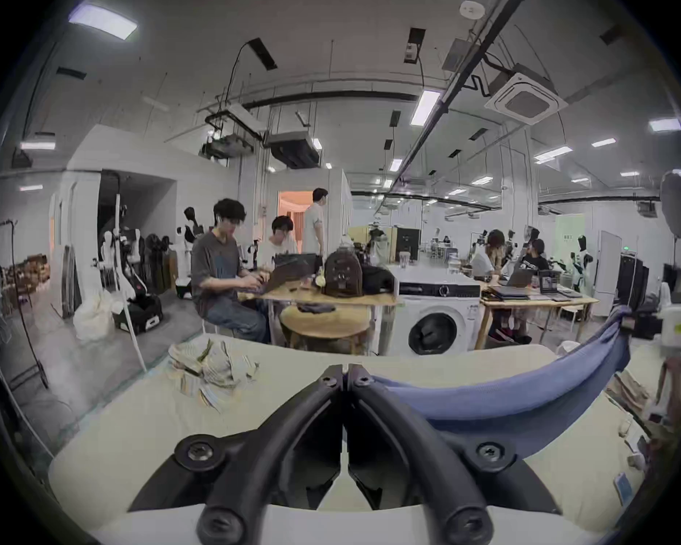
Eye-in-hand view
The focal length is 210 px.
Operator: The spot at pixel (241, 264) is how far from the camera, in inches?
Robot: about 62.1 inches
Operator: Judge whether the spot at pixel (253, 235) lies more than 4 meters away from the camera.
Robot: yes
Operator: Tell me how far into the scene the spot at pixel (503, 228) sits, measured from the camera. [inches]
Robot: about 204.0 inches
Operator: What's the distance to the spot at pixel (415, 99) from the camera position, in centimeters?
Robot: about 264.5 centimeters
